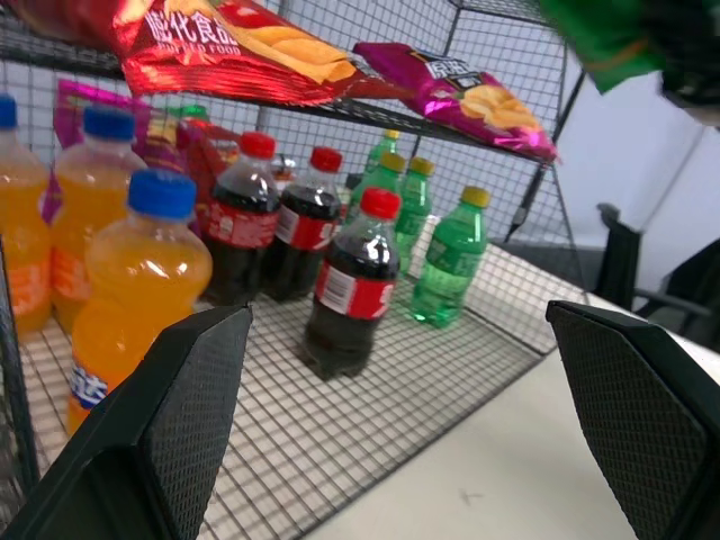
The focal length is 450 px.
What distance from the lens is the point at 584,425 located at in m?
0.087

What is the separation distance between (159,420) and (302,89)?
0.141 meters

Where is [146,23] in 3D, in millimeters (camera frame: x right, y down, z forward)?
(-64, -76, 131)

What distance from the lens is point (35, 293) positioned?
0.908 feet

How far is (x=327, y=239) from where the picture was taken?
1.376 ft

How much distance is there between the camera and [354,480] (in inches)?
11.16

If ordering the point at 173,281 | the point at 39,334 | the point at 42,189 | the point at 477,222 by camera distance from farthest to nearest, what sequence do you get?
the point at 477,222
the point at 39,334
the point at 42,189
the point at 173,281

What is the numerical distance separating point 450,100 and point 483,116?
33 millimetres

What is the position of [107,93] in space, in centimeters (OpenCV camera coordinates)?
(-26.8, -19.4, 46.6)

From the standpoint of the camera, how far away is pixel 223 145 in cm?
57.2

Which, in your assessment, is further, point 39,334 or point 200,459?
point 39,334

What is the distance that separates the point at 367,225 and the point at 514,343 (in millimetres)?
295

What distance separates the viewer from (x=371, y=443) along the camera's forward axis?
0.317 m

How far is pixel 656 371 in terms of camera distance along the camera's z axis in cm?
6.7

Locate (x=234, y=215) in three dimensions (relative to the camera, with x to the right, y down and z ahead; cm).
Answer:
(-10.0, -4.8, 35.6)

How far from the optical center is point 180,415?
66mm

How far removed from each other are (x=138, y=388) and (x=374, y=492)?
0.251 meters

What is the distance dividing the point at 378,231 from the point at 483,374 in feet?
0.681

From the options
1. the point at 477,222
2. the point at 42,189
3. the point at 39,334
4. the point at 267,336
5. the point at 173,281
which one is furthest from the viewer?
the point at 477,222

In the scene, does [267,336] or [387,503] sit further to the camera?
[267,336]

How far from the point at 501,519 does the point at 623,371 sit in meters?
0.267

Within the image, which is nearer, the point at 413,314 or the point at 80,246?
the point at 80,246

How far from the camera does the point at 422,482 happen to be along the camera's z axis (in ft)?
0.984
